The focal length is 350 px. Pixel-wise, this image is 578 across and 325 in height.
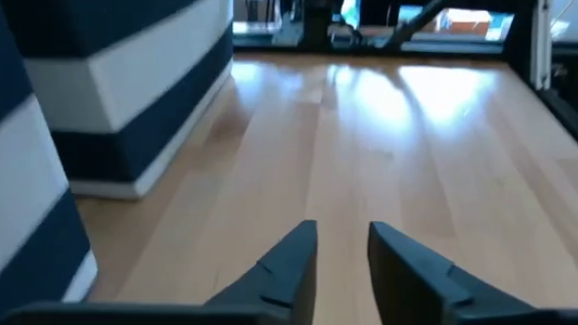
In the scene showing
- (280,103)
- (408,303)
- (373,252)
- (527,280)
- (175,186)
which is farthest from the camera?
(280,103)

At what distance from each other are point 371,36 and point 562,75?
366mm

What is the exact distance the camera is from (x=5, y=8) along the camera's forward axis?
0.238 metres

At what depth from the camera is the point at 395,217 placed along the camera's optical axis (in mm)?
347

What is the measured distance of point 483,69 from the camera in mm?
624

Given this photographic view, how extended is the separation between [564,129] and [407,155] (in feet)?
0.785

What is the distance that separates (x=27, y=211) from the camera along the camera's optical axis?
210 millimetres

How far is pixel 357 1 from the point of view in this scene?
0.967 meters

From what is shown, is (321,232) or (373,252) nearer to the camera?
(373,252)

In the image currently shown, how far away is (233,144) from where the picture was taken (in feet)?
1.476

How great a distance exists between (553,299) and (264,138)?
1.129ft

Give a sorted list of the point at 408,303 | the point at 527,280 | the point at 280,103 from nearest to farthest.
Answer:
the point at 408,303 < the point at 527,280 < the point at 280,103

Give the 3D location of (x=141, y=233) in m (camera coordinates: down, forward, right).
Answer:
(0.069, 0.341, -0.142)

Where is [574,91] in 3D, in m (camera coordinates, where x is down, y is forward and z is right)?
(-0.137, 0.656, 0.549)

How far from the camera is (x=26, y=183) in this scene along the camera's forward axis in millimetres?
207

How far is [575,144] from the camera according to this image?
434 millimetres

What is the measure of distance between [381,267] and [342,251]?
243 mm

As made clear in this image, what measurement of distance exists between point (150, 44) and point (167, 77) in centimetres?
4.9

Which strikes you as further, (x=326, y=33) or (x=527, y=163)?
(x=326, y=33)

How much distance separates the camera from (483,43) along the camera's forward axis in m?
0.682

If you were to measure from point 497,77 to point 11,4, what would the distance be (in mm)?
652

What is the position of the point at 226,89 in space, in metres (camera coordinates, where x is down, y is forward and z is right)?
(-0.117, 0.575, -0.101)

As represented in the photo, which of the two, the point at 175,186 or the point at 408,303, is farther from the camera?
the point at 175,186
